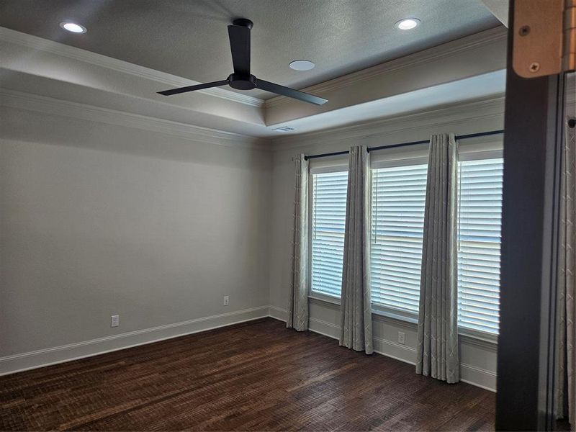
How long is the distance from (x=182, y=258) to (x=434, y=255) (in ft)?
9.96

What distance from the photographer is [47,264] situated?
12.7ft

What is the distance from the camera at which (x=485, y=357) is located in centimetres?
356

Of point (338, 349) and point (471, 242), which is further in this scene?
point (338, 349)

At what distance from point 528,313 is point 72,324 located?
4496 millimetres

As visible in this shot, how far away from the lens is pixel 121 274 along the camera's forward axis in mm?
4387

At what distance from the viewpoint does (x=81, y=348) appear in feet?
13.4

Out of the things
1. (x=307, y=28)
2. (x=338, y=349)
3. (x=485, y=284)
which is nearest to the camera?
(x=307, y=28)

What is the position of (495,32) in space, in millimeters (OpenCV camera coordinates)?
(1520, -1345, 2807)

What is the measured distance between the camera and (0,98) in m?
3.56

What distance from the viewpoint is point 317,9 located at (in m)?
2.57

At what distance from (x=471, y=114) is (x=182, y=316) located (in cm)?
406

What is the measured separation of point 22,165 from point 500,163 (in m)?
4.57

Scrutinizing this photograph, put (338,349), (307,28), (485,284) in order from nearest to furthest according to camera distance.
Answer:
(307,28) < (485,284) < (338,349)

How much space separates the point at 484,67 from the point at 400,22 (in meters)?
0.74

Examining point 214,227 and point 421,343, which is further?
point 214,227

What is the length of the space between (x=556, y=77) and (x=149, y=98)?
3.80 m

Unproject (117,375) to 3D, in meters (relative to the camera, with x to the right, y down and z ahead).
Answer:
(-1.65, 1.54, 3.70)

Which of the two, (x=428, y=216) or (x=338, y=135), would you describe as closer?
(x=428, y=216)

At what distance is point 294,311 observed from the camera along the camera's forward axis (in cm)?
529

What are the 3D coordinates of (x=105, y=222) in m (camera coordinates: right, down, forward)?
(-2.03, 0.08, 4.26)

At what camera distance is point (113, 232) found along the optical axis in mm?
4324

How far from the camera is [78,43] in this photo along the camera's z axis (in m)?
3.17
